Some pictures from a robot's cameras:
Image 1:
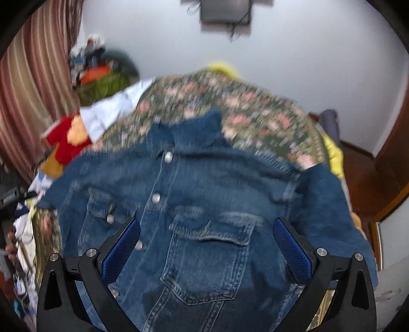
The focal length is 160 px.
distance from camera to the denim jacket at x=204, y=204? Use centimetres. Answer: 27.3 centimeters
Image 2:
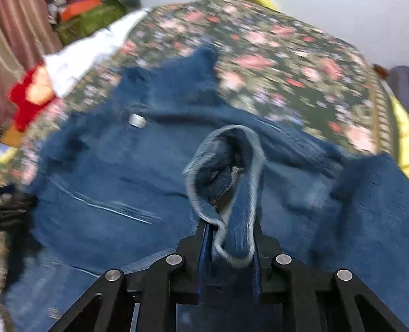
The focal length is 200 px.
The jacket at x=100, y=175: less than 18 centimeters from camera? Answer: nope
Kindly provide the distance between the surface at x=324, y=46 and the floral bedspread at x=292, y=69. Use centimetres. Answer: 20.6 centimeters
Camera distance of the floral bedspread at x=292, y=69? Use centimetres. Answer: 28.9 centimeters
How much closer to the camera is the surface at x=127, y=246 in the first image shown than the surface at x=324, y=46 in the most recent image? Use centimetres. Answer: 28.0 centimeters
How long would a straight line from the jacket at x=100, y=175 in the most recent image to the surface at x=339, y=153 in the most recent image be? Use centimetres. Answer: 31.0 centimeters
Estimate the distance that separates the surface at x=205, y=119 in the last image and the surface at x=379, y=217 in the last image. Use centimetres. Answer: 18.9 centimeters
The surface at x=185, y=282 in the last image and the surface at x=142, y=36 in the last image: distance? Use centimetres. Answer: 60.2 centimeters
